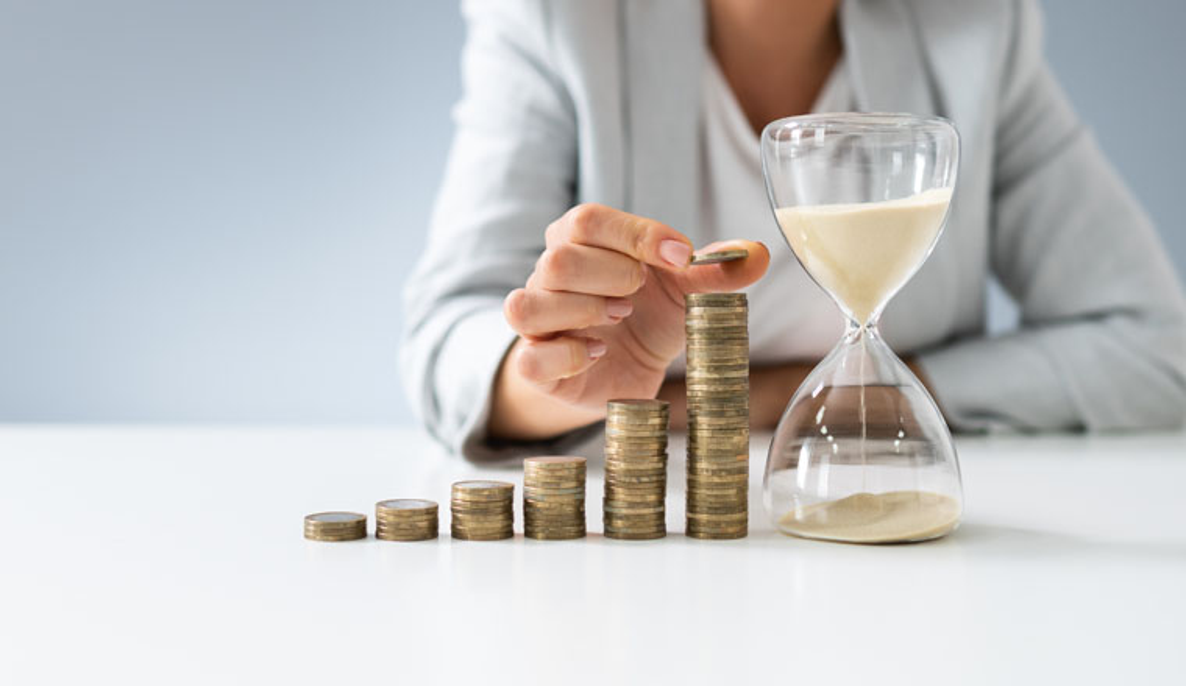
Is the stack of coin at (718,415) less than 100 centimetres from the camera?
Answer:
yes
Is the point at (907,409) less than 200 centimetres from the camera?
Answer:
yes
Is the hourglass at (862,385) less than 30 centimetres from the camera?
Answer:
no
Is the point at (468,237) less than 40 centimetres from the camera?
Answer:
no
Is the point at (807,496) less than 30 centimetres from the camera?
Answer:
no
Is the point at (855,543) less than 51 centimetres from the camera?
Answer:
no
